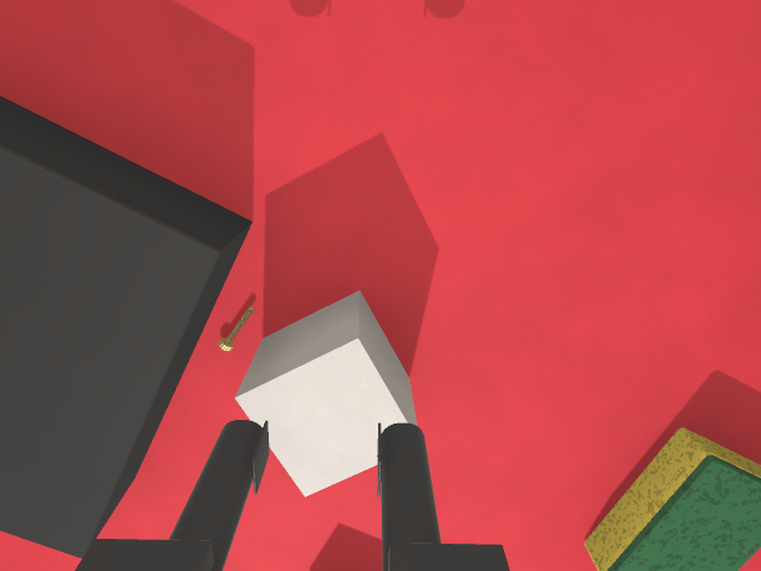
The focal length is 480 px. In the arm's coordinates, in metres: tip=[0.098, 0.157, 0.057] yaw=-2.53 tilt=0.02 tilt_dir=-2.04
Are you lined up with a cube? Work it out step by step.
Cube: pixel (327, 393)
Going straight down, the gripper lands at: (332, 369)
Gap right in the picture ~ -0.002 m
Gap up in the picture ~ -0.010 m
Picture right, in the arm's axes = (cos(yaw), sin(yaw)) = (cos(-2.53), sin(-2.53)) = (-0.819, -0.574)
Picture up, in the arm's axes = (-sin(yaw), cos(yaw)) = (0.574, -0.819)
Move = gap right * picture right + gap up * picture up = -0.002 * (-0.819, -0.574) + (-0.010) * (0.574, -0.819) = (-0.004, 0.009) m
New position = tip + move = (0.098, 0.157) + (-0.004, 0.009) = (0.094, 0.166) m
Distance to move = sqrt((-0.004)**2 + 0.009**2) = 0.010 m
Lined up (within 0.02 m)? 0.010 < 0.02, so yes
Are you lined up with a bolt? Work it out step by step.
Bolt: pixel (227, 342)
Going straight down, the gripper lands at: (332, 369)
Gap right in the picture ~ -0.054 m
Gap up in the picture ~ -0.013 m, ignoring height (the point only appears above the landing spot because of the viewpoint)
Picture right, in the arm's axes = (cos(yaw), sin(yaw)) = (cos(-2.53), sin(-2.53)) = (-0.819, -0.574)
Picture up, in the arm's axes = (-sin(yaw), cos(yaw)) = (0.574, -0.819)
Move = gap right * picture right + gap up * picture up = -0.054 * (-0.819, -0.574) + (-0.013) * (0.574, -0.819) = (0.037, 0.042) m
New position = tip + move = (0.098, 0.157) + (0.037, 0.042) = (0.135, 0.199) m
Distance to move = sqrt(0.037**2 + 0.042**2) = 0.056 m
Lined up (within 0.02 m)? 0.056 >= 0.02, so no
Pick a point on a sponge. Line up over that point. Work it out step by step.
Sponge: pixel (684, 512)
Going straight down, the gripper lands at: (332, 369)
Gap right in the picture ~ 0.178 m
Gap up in the picture ~ -0.092 m
Picture right, in the arm's axes = (cos(yaw), sin(yaw)) = (cos(-2.53), sin(-2.53)) = (-0.819, -0.574)
Picture up, in the arm's axes = (-sin(yaw), cos(yaw)) = (0.574, -0.819)
Move = gap right * picture right + gap up * picture up = 0.178 * (-0.819, -0.574) + (-0.092) * (0.574, -0.819) = (-0.199, -0.027) m
New position = tip + move = (0.098, 0.157) + (-0.199, -0.027) = (-0.101, 0.130) m
Distance to move = sqrt((-0.199)**2 + (-0.027)**2) = 0.201 m
Lined up to begin with (within 0.02 m)? 0.201 >= 0.02, so no
